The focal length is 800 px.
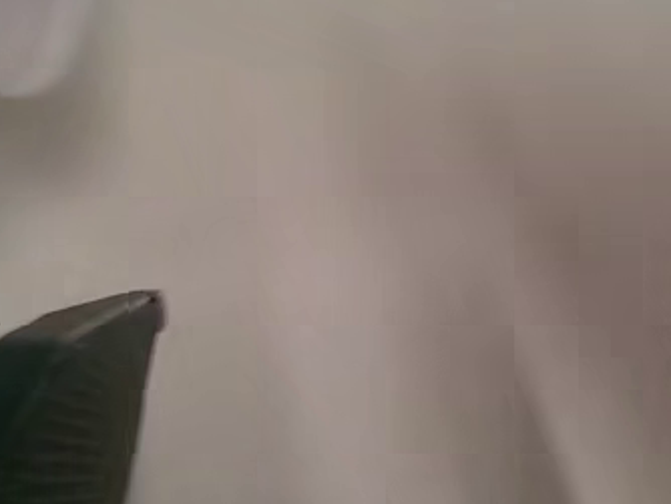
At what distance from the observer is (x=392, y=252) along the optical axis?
143 mm

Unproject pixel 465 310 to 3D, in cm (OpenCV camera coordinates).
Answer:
(2.3, 1.0, 13.7)

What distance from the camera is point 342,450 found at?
11.9cm

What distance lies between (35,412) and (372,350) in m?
0.072

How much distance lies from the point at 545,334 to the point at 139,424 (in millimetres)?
73

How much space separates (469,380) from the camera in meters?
0.129

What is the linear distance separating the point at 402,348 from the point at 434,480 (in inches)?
0.91

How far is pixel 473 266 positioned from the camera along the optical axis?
0.143 meters

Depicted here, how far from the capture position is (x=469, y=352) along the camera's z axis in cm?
13.2

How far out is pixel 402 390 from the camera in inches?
5.00

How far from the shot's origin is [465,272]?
14.2 cm

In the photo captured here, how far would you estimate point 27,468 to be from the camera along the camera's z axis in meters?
0.063

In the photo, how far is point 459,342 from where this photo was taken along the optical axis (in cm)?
13.3

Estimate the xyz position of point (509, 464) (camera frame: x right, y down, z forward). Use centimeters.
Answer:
(2.7, 3.3, 12.1)

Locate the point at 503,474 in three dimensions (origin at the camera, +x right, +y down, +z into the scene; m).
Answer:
(0.026, 0.034, 0.120)
